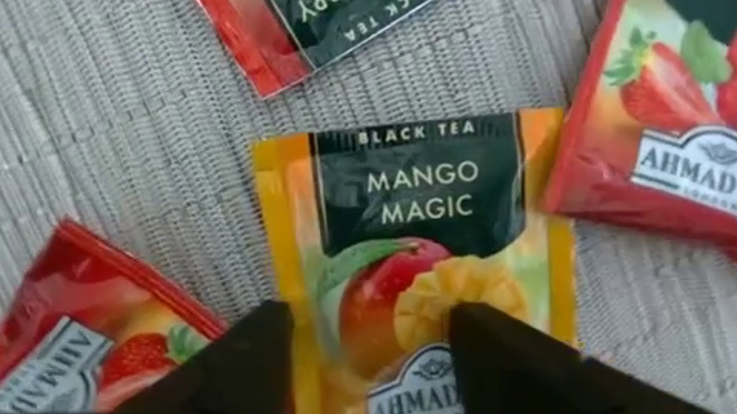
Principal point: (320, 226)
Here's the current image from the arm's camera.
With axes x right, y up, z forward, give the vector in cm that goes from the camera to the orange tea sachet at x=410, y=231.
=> (1.7, -0.1, 9.8)
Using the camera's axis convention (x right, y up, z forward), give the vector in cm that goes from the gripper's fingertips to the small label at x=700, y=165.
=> (6.2, 3.1, -1.5)
